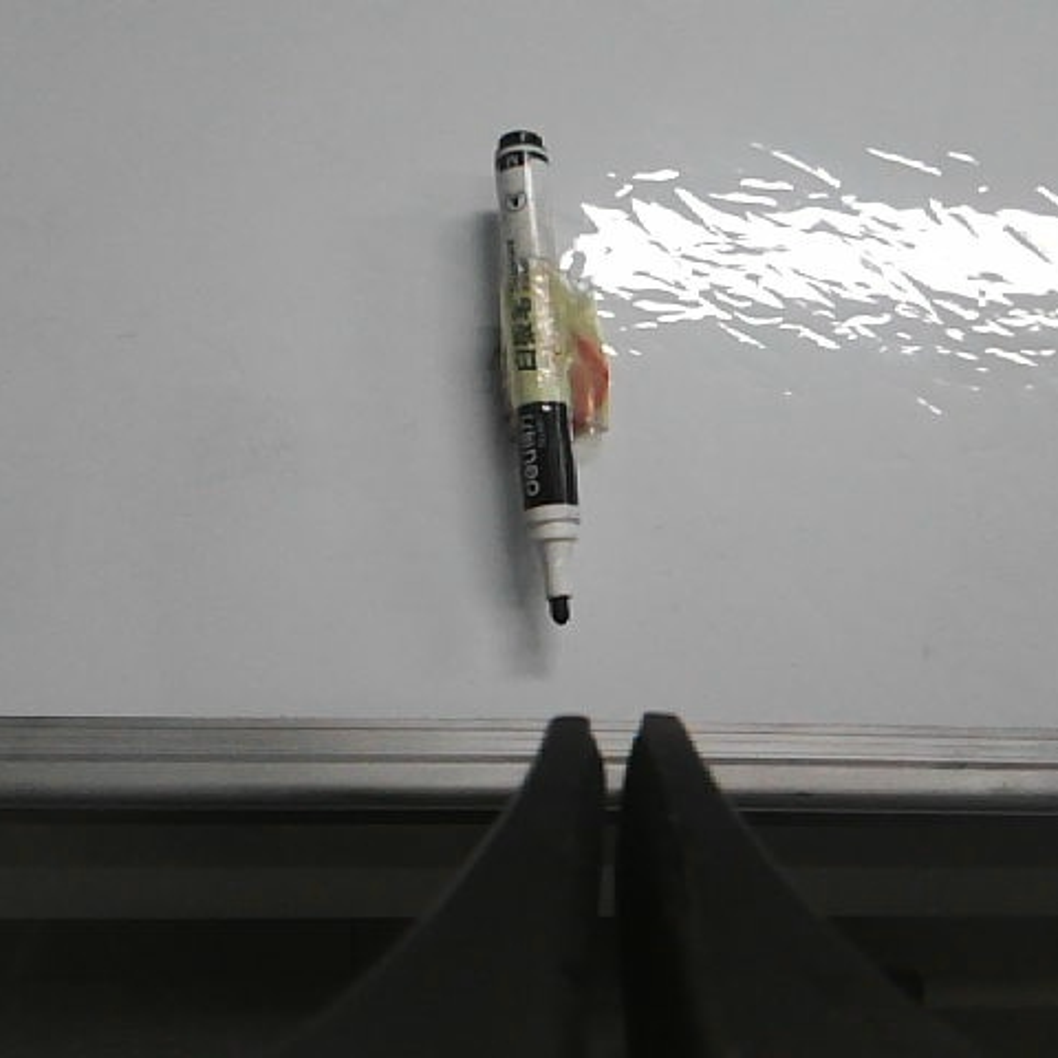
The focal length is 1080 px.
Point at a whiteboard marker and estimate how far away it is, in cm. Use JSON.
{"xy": [538, 384], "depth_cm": 28.1}
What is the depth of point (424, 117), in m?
0.330
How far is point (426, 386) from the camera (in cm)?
30.5
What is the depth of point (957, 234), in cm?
34.1
